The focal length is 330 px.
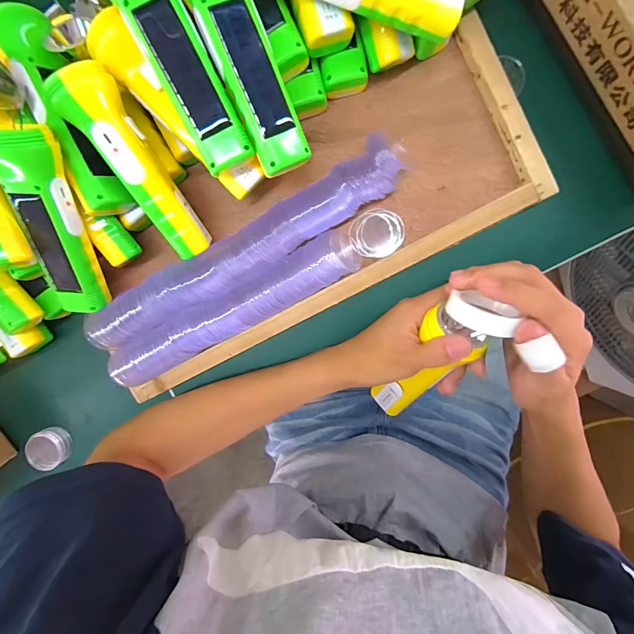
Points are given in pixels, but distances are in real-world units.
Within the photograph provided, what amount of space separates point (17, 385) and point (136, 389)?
167 millimetres

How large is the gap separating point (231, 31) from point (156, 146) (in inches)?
5.09

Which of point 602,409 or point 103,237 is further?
point 602,409

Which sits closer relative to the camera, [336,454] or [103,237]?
[103,237]

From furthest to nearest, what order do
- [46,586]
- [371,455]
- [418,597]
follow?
1. [371,455]
2. [418,597]
3. [46,586]

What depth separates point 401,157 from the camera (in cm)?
33.2

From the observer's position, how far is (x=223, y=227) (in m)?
0.356

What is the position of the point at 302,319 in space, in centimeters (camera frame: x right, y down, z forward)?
(-1.5, 0.2, 34.1)

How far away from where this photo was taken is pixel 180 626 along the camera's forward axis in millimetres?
181

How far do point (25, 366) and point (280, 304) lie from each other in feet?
1.075

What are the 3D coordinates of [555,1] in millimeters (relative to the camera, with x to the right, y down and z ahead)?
(205, -271, 283)

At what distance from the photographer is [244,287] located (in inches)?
12.90

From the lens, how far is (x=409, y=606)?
8.66 inches

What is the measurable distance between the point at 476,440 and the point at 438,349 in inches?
12.16

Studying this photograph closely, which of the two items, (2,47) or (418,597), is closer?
(418,597)

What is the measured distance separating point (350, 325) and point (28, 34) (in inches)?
14.79

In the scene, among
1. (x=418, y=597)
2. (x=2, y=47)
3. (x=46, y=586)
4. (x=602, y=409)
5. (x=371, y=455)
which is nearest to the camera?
(x=46, y=586)

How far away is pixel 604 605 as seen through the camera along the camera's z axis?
0.253 m

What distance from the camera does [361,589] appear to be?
225 millimetres

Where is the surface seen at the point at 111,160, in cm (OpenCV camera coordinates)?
(-17.0, -12.9, 27.3)

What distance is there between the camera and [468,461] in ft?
1.575

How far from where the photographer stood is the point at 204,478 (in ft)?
3.346

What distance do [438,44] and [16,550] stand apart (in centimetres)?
51.5
